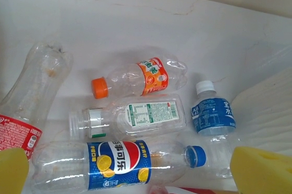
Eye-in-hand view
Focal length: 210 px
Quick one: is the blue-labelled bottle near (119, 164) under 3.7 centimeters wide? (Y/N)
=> N
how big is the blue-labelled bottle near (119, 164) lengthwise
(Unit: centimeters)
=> Best guess, 22.9 centimeters.
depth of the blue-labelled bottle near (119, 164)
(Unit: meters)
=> About 0.242 meters from the camera.
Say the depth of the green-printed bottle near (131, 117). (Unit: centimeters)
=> 27.1 centimeters, roughly.
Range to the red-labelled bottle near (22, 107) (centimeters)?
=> I'd estimate 23.8 centimeters.
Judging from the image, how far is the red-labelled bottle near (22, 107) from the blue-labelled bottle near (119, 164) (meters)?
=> Somewhere around 0.132 meters.
